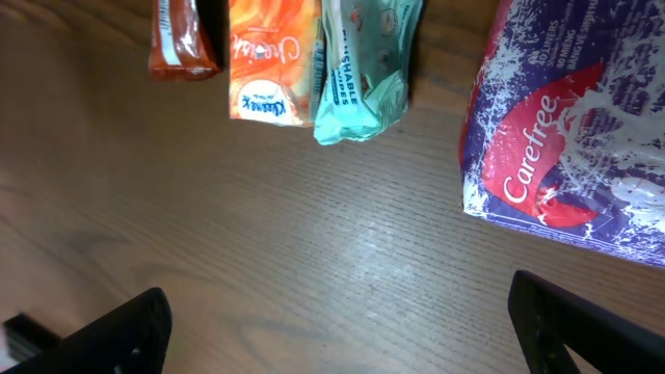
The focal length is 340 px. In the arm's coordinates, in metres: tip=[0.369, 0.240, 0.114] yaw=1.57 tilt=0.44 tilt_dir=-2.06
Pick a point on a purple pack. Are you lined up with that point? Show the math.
Purple pack: pixel (562, 147)
Spot straight below the gripper: (407, 202)
Gap right in the image: about 0.063 m
Gap up in the image: about 0.042 m
Image right, in the arm's axes = (cos(yaw), sin(yaw)) = (cos(1.57), sin(1.57)) = (0.001, 1.000)
Image up, in the arm's axes = (-sin(yaw), cos(yaw)) = (-1.000, 0.001)
Move = gap right * image right + gap up * image up = 0.063 * (0.001, 1.000) + 0.042 * (-1.000, 0.001) = (-0.042, 0.063) m
Target = tip + move = (0.369, 0.240) + (-0.042, 0.063) = (0.327, 0.303) m
Length of the move = sqrt((-0.042)^2 + 0.063^2) = 0.076 m
Lined up (within 0.02 m)? 0.076 >= 0.02, so no
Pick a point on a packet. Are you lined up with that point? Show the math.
Packet: pixel (368, 25)
Spot straight below the gripper: (407, 202)
Gap right in the image: about -0.016 m
Gap up in the image: about 0.093 m
Image right, in the arm's axes = (cos(yaw), sin(yaw)) = (cos(1.57), sin(1.57)) = (0.001, 1.000)
Image up, in the arm's axes = (-sin(yaw), cos(yaw)) = (-1.000, 0.001)
Move = gap right * image right + gap up * image up = -0.016 * (0.001, 1.000) + 0.093 * (-1.000, 0.001) = (-0.093, -0.016) m
Target = tip + move = (0.369, 0.240) + (-0.093, -0.016) = (0.276, 0.224) m
Length of the move = sqrt((-0.093)^2 + (-0.016)^2) = 0.094 m
Lined up (within 0.02 m)? 0.094 >= 0.02, so no
